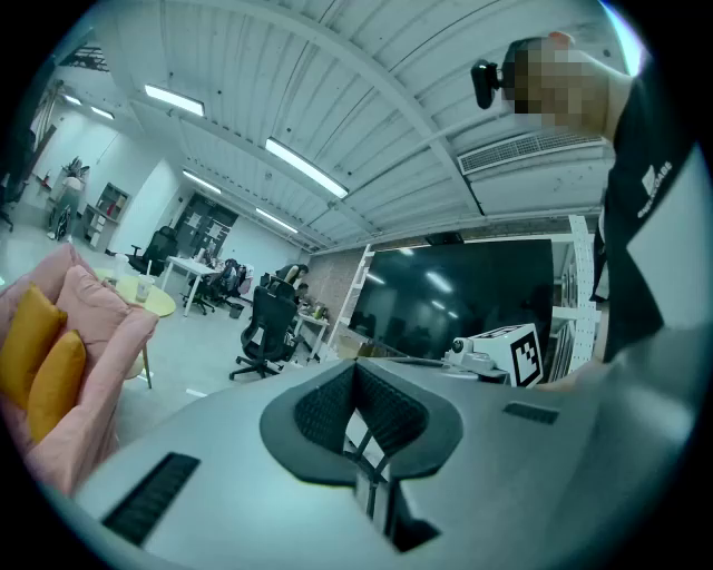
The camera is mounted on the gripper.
> Is point (401, 185) nearer the camera than point (338, 292), or is it the reverse?
point (401, 185)
> Is point (504, 226) nearer the camera than point (372, 217), or is it the reverse?
point (504, 226)
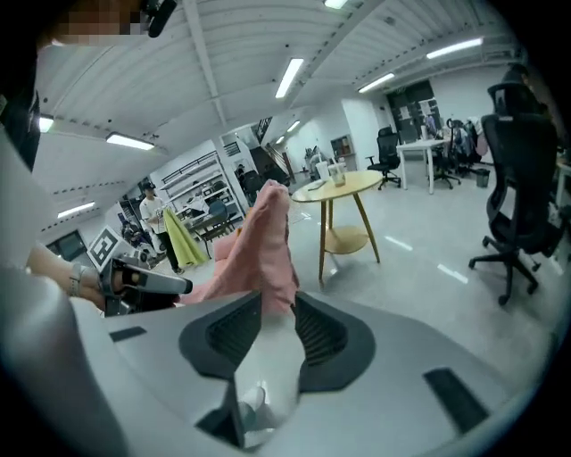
> Is point (186, 193) nearer the camera than point (346, 296), or is it the reverse?
point (346, 296)
> Is point (343, 209) nearer the camera than point (368, 244), or is it the reverse?
point (368, 244)
